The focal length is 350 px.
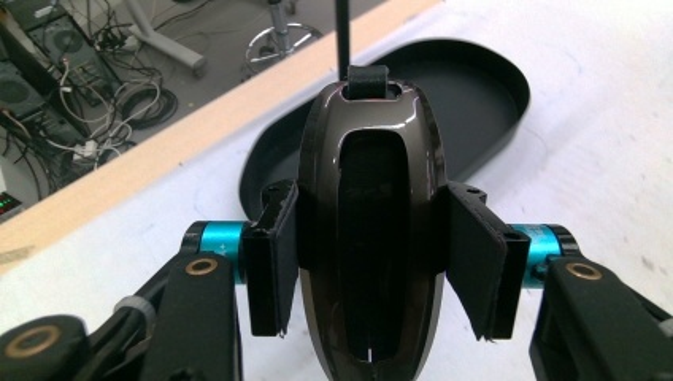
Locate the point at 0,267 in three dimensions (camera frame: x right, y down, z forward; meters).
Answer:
(-0.299, 0.069, 0.306)

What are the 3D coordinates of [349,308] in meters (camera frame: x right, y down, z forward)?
(0.003, 0.030, 0.086)

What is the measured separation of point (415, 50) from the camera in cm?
37.7

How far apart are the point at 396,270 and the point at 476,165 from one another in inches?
9.38

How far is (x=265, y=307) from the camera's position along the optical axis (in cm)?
7.2

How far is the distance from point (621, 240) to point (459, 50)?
0.23 m

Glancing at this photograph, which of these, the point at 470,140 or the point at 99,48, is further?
the point at 99,48

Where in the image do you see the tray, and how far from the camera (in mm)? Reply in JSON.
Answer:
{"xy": [484, 96], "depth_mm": 359}

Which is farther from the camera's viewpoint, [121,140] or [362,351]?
[121,140]

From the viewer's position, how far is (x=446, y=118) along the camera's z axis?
1.142 ft

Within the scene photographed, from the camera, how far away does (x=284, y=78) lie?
42.4 centimetres

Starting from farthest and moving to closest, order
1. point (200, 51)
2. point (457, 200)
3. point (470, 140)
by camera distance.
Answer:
point (200, 51) → point (470, 140) → point (457, 200)

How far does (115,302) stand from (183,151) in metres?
0.17

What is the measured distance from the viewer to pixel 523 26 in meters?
0.42

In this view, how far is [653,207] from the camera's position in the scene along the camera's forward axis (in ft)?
0.91

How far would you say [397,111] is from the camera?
0.08 m

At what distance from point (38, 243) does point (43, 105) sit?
116.3 cm

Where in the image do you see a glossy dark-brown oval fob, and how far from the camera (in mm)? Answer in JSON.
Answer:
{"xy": [369, 238], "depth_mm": 84}

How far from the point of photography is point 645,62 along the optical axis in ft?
1.21
